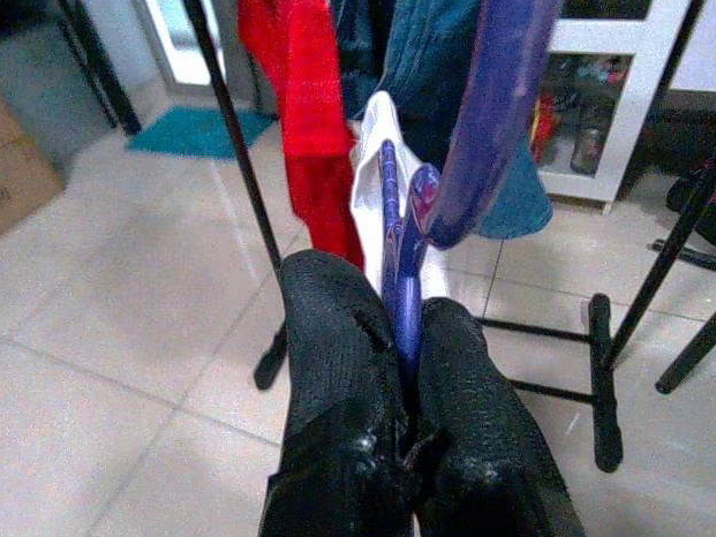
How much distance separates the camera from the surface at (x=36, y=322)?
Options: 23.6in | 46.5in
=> 46.5in
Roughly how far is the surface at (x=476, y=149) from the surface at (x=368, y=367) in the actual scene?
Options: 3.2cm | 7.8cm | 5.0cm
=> 3.2cm
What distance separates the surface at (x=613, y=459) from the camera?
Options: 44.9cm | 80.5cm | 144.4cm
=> 80.5cm
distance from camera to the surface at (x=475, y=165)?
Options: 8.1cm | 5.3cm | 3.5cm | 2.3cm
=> 5.3cm
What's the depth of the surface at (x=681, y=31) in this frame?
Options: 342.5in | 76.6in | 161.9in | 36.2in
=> 36.2in
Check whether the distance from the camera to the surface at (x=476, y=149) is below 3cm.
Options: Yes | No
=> No
